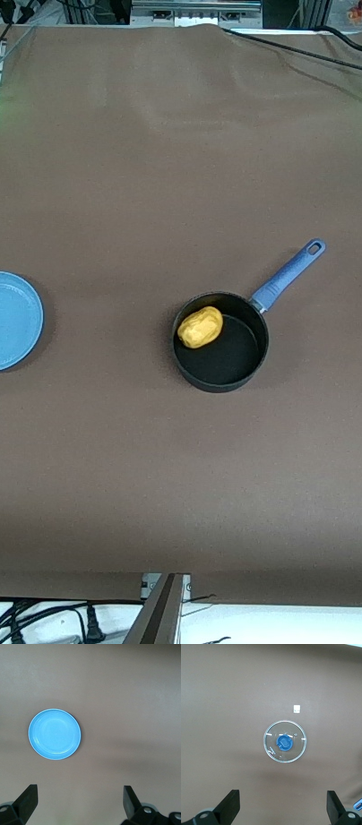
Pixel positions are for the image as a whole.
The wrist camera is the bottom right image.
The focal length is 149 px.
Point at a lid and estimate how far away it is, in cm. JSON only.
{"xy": [285, 742], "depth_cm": 54.9}
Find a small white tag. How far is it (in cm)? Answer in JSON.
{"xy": [296, 709], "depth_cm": 58.9}
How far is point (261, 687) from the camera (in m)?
0.580
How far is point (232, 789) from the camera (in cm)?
60.9
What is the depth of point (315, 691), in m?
0.585
